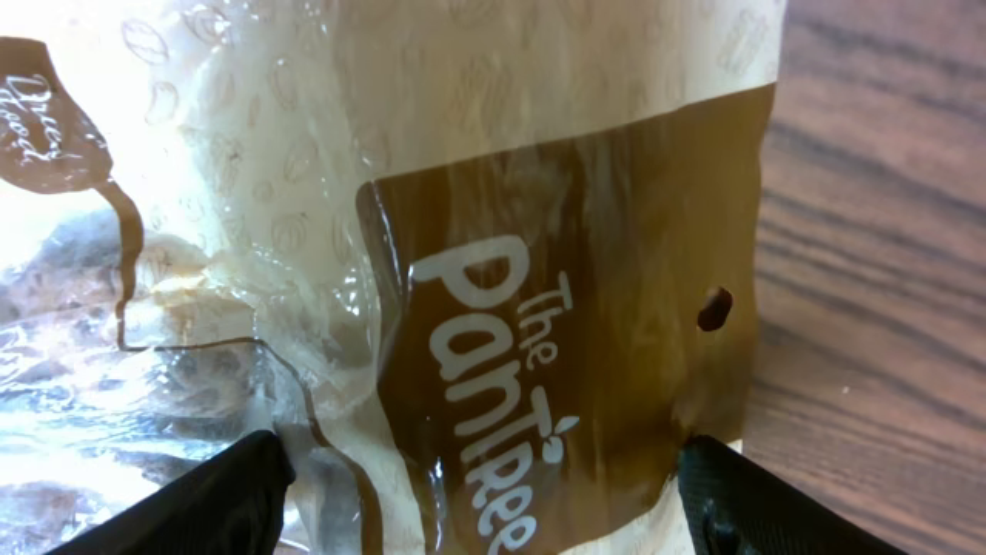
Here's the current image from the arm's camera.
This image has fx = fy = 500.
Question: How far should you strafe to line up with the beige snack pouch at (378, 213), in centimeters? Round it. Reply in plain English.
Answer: For the fingers to line up with the beige snack pouch at (378, 213), the hand should shift 2 cm to the left.

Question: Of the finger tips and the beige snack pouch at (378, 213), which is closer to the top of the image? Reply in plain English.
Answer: The beige snack pouch at (378, 213) is closer to the top edge than the finger tips.

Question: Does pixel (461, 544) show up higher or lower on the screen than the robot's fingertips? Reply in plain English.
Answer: Pixel (461, 544) is lower in the 2D image.

